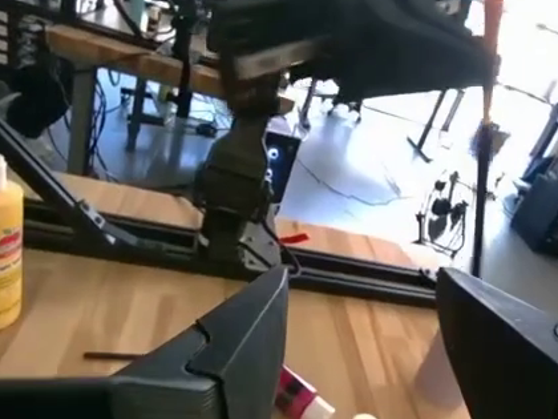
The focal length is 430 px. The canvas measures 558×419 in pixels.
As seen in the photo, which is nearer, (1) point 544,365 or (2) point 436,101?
(1) point 544,365

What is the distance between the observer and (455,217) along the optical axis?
2.530 m

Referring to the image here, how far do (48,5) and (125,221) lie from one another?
47.74 inches

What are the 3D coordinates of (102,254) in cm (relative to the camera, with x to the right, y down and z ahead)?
(-20.6, 5.4, 53.9)

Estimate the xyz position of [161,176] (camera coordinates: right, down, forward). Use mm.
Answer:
(-627, -180, 2437)

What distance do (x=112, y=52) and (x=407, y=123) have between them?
3.969m

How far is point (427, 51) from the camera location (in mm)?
203

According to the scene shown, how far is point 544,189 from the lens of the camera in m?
3.178

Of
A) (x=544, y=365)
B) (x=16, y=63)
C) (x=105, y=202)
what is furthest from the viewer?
(x=16, y=63)

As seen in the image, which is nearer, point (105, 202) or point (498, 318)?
point (498, 318)

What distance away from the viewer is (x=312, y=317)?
0.543 m

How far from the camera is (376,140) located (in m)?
4.466

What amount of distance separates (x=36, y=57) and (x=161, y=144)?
4.282 feet

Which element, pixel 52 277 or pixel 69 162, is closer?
pixel 52 277

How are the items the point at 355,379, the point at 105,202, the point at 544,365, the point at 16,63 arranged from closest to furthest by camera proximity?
the point at 544,365, the point at 355,379, the point at 105,202, the point at 16,63

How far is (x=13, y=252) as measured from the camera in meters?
0.393

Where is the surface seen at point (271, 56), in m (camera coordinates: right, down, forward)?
(-0.003, -0.073, 0.209)

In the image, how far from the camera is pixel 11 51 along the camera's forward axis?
4.887 feet

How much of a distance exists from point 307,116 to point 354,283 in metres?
4.016

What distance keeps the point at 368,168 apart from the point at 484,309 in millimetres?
3636

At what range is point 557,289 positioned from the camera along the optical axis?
2.653 m

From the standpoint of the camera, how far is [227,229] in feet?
1.803

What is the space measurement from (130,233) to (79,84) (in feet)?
3.523
